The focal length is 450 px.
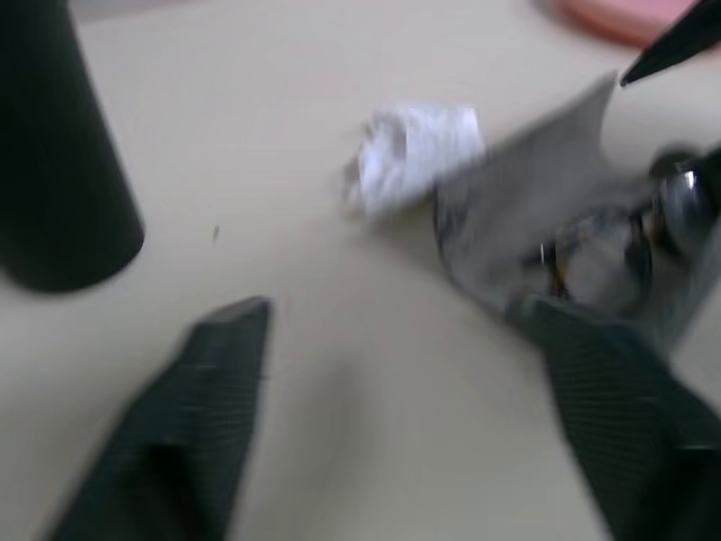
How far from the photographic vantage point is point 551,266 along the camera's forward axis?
0.206m

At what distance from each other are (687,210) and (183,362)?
8.65 inches

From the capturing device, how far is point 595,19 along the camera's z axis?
0.386 meters

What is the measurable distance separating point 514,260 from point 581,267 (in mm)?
30

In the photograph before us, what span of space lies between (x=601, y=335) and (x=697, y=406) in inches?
0.64

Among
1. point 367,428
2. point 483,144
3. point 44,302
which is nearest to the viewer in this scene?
point 367,428

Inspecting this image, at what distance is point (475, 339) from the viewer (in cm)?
18.2

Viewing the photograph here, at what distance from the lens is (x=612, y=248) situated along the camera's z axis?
0.691ft

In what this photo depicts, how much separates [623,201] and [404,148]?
0.121 metres

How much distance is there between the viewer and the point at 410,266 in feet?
0.678

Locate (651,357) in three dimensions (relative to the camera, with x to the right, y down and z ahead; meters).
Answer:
(0.045, 0.013, 0.069)

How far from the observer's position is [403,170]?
23.7 centimetres

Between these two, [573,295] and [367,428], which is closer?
[367,428]

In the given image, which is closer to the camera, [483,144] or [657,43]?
[657,43]

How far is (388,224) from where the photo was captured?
0.224 meters

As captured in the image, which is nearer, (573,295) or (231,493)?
(231,493)

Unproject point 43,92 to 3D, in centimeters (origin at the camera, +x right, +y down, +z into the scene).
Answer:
(-9.9, -5.6, 13.9)

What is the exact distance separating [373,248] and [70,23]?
0.460 ft

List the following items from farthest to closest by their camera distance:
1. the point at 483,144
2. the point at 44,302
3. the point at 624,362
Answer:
the point at 483,144 > the point at 44,302 > the point at 624,362

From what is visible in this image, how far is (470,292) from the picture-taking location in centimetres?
19.7

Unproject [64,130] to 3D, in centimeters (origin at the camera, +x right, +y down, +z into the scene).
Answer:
(-10.1, -4.9, 15.2)

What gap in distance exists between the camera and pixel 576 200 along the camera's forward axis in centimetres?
24.1

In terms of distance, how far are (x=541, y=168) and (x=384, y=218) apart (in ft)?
0.280
